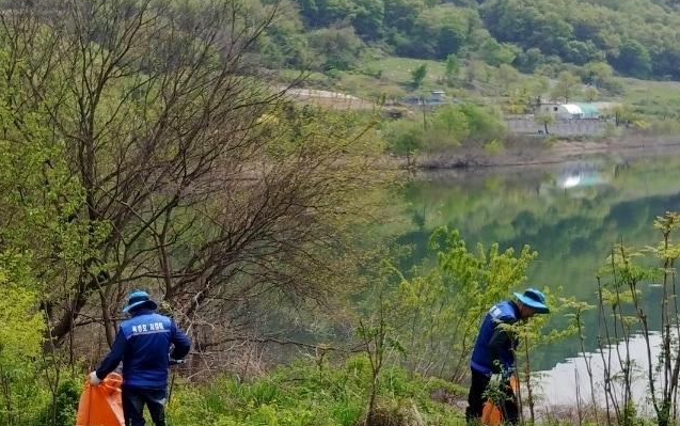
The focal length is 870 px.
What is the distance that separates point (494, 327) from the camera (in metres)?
8.70

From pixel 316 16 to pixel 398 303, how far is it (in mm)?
19470

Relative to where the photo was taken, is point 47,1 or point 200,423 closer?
point 200,423

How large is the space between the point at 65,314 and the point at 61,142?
250 cm

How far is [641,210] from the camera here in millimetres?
49902

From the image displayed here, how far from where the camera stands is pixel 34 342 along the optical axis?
8.09 metres

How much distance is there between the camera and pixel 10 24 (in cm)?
1412

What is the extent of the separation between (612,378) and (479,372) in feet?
4.24

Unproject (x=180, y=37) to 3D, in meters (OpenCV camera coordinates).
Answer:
(-2.60, -2.83, 14.36)

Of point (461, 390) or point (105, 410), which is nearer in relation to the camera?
point (105, 410)

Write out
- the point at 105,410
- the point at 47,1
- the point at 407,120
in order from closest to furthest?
the point at 105,410 → the point at 47,1 → the point at 407,120

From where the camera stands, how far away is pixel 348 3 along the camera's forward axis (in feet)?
137

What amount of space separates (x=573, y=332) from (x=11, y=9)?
34.0ft

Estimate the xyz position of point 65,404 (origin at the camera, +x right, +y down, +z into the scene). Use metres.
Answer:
(-2.79, 1.94, 8.62)

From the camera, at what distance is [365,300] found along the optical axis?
56.8 feet

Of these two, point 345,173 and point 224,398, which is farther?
point 345,173

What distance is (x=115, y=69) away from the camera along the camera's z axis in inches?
554

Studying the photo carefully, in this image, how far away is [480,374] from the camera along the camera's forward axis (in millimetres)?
8802

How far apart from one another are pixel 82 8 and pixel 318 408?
25.8ft

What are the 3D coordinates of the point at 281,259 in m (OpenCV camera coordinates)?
(-1.03, 0.83, 15.17)

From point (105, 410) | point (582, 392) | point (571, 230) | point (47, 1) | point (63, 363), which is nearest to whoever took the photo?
point (105, 410)

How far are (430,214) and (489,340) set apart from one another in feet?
112

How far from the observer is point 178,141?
1410 cm
